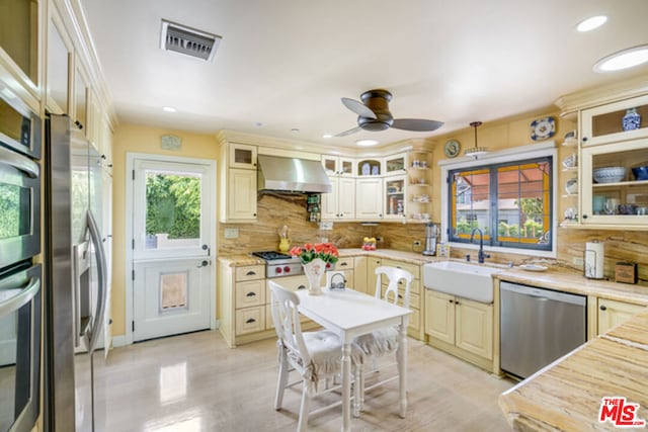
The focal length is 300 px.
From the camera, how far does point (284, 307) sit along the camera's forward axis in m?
2.07

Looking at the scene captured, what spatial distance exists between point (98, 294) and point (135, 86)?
177 centimetres

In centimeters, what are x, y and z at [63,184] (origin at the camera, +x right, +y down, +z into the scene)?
(-99, -12, 115)

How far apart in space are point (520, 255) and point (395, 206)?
1645mm

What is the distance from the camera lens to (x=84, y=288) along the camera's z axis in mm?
1373

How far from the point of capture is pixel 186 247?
3840 mm

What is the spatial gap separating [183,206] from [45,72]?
2764 mm

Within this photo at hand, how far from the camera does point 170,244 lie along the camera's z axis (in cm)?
375

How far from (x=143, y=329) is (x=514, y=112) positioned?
4.70 metres

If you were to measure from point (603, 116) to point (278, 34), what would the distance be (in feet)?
8.57

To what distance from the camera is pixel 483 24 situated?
162cm

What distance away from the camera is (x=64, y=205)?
1146 mm

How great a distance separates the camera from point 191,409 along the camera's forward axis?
7.68ft

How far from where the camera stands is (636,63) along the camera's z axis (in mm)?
1973

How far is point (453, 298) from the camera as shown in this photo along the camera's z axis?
3221 mm

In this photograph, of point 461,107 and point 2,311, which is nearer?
point 2,311

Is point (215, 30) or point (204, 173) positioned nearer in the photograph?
point (215, 30)

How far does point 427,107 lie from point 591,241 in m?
1.92

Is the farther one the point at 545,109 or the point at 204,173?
the point at 204,173

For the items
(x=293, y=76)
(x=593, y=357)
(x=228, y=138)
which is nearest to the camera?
(x=593, y=357)

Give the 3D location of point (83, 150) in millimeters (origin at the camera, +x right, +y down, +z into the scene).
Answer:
(-1104, -302, 1399)

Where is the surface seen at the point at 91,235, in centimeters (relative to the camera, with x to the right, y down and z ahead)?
(-108, 9, 142)

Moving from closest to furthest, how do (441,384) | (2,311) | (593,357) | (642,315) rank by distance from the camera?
(2,311), (593,357), (642,315), (441,384)
